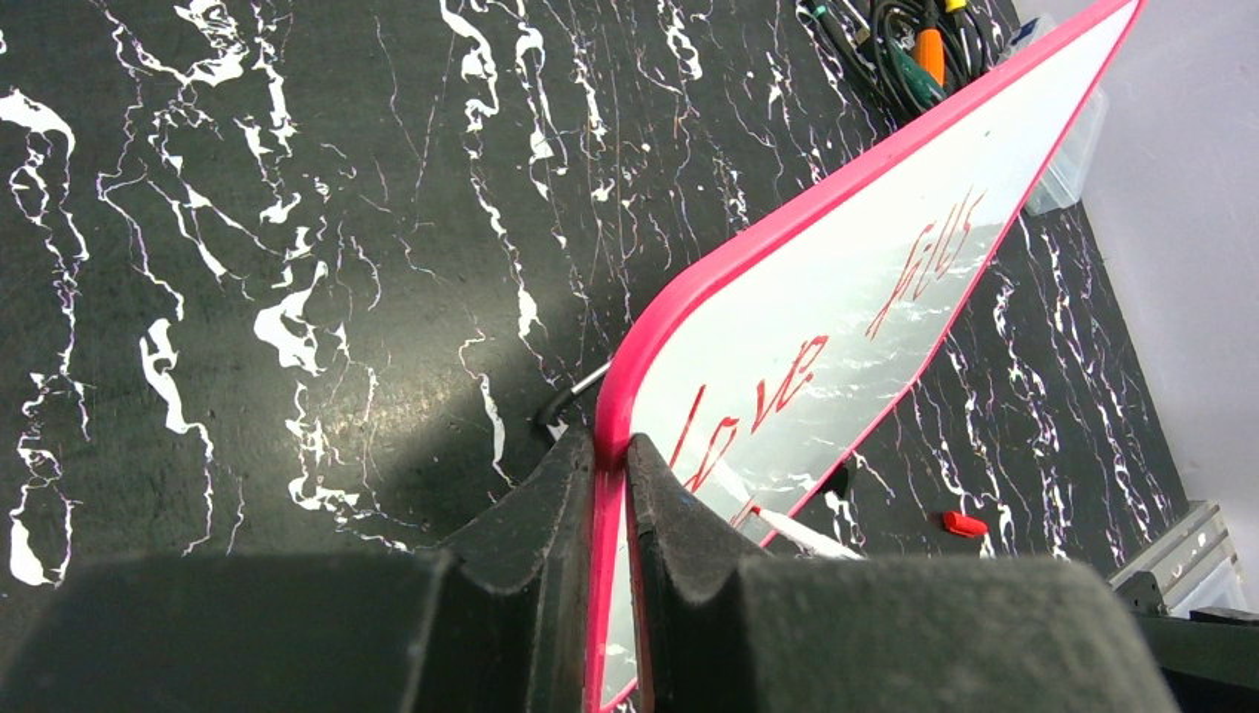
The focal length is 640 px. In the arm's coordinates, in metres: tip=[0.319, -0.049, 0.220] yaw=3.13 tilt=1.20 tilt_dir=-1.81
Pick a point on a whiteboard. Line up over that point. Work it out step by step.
Whiteboard: at (780, 345)
Spot straight below the gripper: (414, 490)
Gap right in the image ≈ 0.057 m
Gap up in the image ≈ 0.031 m
Image right, in the arm's axes = (cos(yaw), sin(yaw)) = (cos(3.13), sin(3.13)) = (-1.000, 0.012)
Image up, in the arm's axes = (-sin(yaw), cos(yaw)) = (-0.012, -1.000)
Move = gap right × image right + gap up × image up = 0.057 × (-1.000, 0.012) + 0.031 × (-0.012, -1.000) = (-0.057, -0.030) m
Target = tip + move = (0.319, -0.049) + (-0.057, -0.030) = (0.262, -0.079) m
Length of the move = √((-0.057)² + (-0.030)²) = 0.064 m
Lined up to begin with (within 0.02 m)? 0.064 ≥ 0.02, so no
